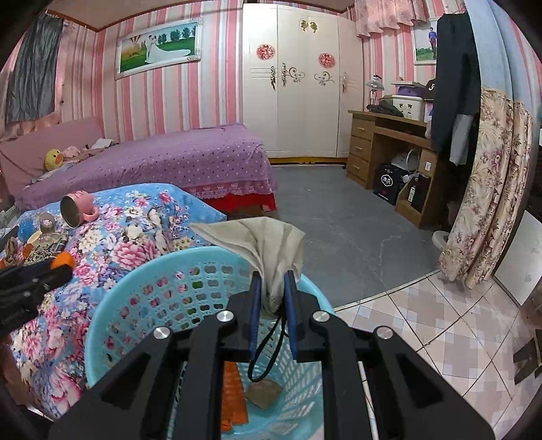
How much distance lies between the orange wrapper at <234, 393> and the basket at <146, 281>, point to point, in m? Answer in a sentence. The basket at <146, 281> lies at a distance from the orange wrapper at <234, 393> of about 0.235 meters.
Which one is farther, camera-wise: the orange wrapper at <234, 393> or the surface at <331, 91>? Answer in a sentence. For the orange wrapper at <234, 393> versus the surface at <331, 91>, the deeper object is the surface at <331, 91>.
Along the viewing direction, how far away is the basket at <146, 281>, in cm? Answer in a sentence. The camera sees the basket at <146, 281> at a depth of 21.7 centimeters.
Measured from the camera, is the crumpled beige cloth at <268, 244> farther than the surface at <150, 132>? No
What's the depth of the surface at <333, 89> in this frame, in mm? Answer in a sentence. The distance between the lens and the surface at <333, 89> is 2095 millimeters.
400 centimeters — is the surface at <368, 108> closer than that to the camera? Yes
